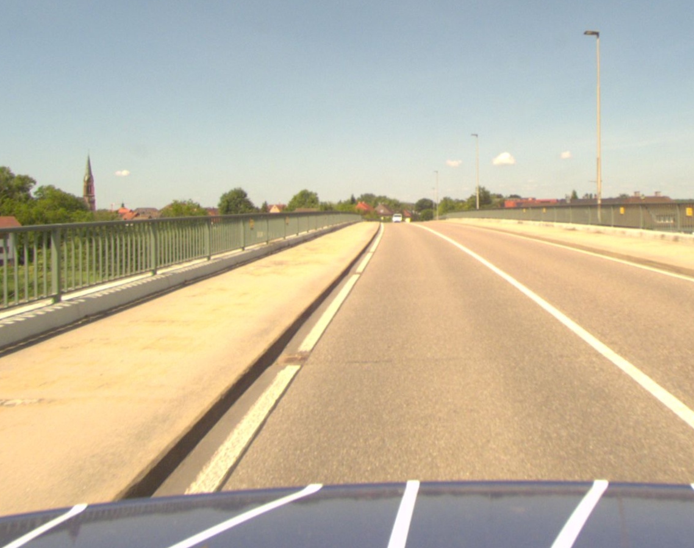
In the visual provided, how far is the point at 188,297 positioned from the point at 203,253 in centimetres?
216

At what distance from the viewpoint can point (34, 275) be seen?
656 cm

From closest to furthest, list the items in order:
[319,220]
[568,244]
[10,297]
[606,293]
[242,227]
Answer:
[10,297], [606,293], [242,227], [568,244], [319,220]

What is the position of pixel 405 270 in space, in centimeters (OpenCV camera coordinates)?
(145, -7, 1323)

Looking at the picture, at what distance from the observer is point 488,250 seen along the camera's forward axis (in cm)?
1779

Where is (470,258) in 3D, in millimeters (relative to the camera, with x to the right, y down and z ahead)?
(3532, -416, 15443)

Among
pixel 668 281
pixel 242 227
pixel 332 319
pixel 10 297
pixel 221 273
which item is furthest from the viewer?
pixel 242 227

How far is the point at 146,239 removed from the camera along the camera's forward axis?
29.7 feet

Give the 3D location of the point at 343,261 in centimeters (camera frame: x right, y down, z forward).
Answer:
(-2, -34, 1469)

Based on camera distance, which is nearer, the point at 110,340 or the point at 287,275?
the point at 110,340

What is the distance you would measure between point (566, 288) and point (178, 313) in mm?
6440

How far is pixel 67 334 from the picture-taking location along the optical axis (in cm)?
684

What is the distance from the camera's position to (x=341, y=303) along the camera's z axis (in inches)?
370

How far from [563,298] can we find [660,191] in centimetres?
7513

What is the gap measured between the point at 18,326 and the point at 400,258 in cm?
1170

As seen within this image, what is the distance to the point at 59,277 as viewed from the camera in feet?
23.0

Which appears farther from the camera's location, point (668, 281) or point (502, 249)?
point (502, 249)

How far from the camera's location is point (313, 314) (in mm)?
8159

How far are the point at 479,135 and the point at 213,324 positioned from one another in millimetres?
48741

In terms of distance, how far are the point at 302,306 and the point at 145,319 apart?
2078 mm

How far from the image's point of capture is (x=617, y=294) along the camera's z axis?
8834 mm

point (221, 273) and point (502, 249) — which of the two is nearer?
point (221, 273)

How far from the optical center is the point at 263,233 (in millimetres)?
16152
